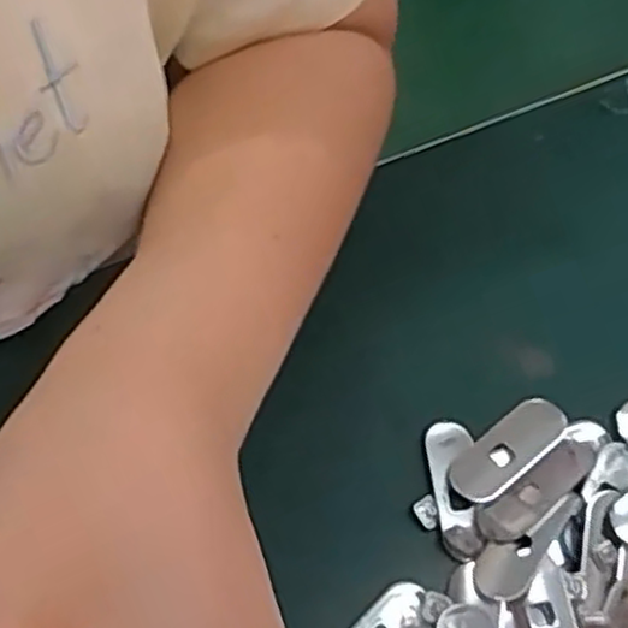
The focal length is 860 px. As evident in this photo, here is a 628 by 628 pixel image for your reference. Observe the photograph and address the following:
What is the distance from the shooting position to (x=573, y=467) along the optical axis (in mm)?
311

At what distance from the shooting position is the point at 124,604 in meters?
0.13

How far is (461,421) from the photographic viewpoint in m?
0.32

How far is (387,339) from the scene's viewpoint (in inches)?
13.01

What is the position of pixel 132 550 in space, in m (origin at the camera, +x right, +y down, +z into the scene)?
(-0.031, 0.041, 0.143)

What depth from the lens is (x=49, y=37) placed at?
0.21 metres

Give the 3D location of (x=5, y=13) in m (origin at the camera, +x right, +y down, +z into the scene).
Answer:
(-0.071, -0.069, 0.199)

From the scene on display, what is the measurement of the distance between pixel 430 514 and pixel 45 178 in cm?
17.1

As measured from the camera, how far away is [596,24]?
166.0 centimetres

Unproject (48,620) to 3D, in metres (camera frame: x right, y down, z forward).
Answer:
(-0.042, 0.049, 0.132)

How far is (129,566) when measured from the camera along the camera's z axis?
0.14m

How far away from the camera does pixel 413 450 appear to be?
1.026 ft

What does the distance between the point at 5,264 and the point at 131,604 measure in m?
0.14

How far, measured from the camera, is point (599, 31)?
5.428 ft
